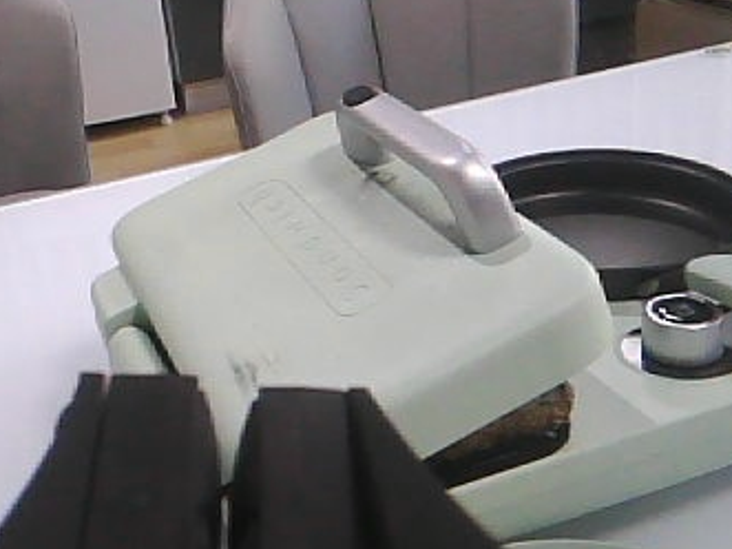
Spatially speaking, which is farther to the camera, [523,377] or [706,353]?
[706,353]

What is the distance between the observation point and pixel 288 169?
22.65 inches

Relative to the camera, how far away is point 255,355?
0.452 metres

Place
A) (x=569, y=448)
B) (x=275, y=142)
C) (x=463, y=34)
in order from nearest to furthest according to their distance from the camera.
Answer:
1. (x=569, y=448)
2. (x=275, y=142)
3. (x=463, y=34)

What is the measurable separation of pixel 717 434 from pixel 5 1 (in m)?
1.442

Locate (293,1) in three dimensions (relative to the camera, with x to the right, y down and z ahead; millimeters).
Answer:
(-96, -365, 1429)

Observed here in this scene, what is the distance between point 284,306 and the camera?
47.3 cm

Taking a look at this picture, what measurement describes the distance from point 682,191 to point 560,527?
0.251 metres

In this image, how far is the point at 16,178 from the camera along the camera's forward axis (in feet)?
5.754

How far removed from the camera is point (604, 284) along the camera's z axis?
553 millimetres

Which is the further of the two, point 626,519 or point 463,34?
point 463,34

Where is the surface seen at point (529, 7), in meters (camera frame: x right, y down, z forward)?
(0.215, -0.352, 1.450)

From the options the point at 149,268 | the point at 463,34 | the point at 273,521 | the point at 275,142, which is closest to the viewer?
the point at 273,521

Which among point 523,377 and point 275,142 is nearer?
point 523,377

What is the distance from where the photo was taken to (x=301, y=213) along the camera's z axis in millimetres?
532

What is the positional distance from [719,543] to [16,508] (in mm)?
449

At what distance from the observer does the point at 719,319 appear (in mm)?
501

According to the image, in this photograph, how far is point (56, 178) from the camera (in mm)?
1745

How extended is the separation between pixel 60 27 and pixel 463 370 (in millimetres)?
1380

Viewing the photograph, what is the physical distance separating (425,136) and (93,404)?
0.390m

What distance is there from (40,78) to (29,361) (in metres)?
1.108

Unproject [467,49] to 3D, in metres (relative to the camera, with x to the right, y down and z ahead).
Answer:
(0.139, -0.308, 1.500)

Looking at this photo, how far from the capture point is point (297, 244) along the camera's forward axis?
1.675 ft
